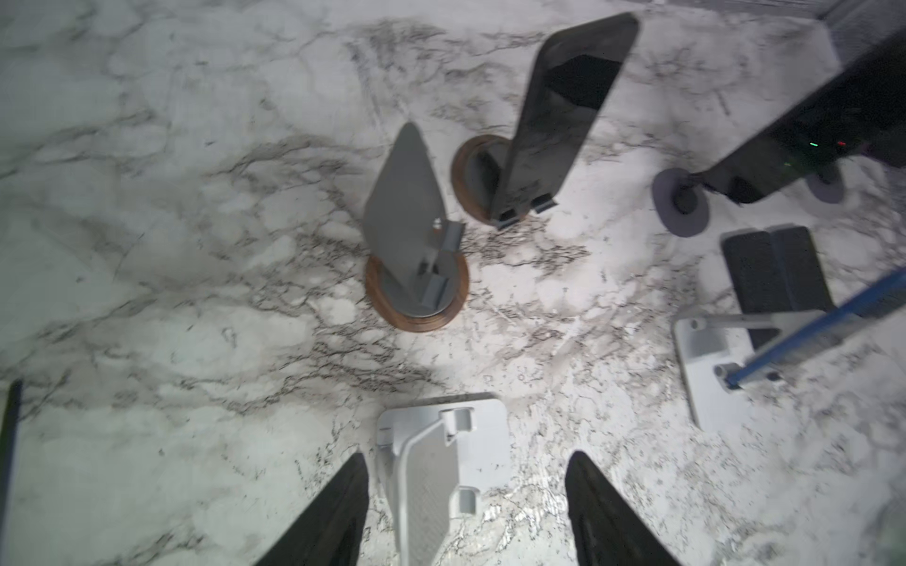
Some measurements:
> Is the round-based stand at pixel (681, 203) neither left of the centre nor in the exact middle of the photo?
yes
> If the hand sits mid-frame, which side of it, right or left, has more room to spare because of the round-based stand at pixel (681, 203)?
left
